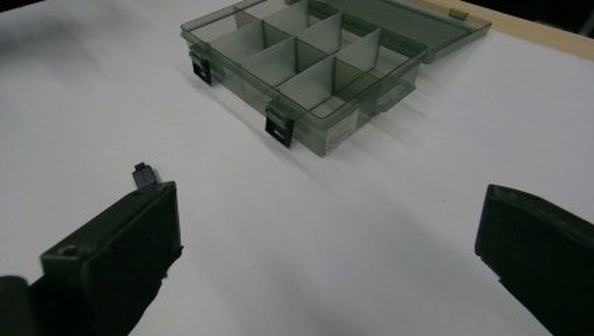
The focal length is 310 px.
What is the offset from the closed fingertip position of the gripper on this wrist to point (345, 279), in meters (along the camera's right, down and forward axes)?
(0.020, 0.056, 0.063)

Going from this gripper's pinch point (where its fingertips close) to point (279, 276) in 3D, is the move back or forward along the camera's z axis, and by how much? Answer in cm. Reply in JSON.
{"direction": "forward", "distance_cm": 6.7}

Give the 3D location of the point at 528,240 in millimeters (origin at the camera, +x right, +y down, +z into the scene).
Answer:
(52, 16, 67)

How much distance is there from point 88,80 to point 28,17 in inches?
9.04

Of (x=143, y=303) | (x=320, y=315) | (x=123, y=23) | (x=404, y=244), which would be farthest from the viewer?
(x=123, y=23)

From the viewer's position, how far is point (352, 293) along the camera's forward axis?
0.170 m

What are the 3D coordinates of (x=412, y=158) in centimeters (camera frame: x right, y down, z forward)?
(8.9, -0.8, 23.0)

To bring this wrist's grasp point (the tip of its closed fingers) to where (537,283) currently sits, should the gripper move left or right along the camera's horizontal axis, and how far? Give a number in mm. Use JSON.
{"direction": "right", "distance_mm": 44}

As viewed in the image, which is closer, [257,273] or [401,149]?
[257,273]

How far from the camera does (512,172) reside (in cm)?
21.6

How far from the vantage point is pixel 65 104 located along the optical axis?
29.9 cm

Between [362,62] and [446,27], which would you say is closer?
[362,62]

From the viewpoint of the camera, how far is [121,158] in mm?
248

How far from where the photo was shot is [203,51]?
10.91 inches

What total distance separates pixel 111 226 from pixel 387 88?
21.1cm

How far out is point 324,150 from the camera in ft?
0.748

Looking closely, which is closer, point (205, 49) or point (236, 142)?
point (236, 142)

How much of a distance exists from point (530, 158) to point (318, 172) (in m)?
0.156

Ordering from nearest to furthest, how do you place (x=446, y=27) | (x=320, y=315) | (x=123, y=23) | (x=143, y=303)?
(x=143, y=303), (x=320, y=315), (x=446, y=27), (x=123, y=23)

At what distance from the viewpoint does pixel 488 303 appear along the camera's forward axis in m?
0.162

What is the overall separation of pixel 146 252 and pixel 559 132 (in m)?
0.297

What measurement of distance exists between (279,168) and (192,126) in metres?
0.094

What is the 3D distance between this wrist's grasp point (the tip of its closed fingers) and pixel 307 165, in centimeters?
11.9

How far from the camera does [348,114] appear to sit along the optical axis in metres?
0.218

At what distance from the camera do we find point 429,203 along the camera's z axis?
0.204 m

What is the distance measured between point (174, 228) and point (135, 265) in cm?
1.6

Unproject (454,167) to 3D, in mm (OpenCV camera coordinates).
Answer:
(117, -1, 223)
